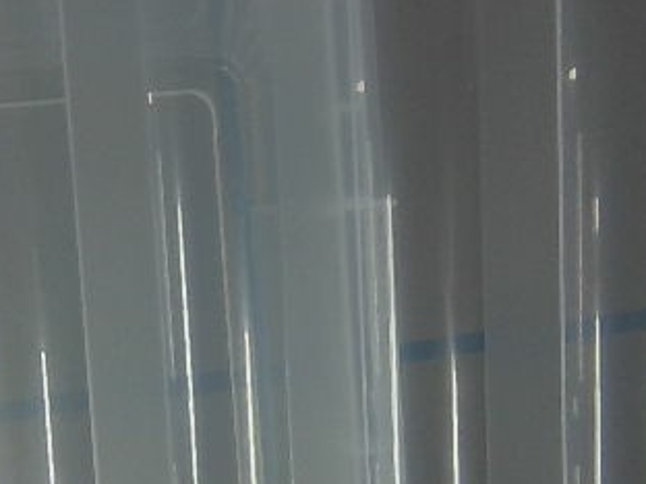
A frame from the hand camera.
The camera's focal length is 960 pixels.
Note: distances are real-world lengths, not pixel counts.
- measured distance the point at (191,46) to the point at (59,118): 5.0 cm.
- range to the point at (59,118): 31.7 cm.
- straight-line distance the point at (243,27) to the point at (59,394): 13.6 cm.
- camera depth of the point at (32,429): 31.4 cm.
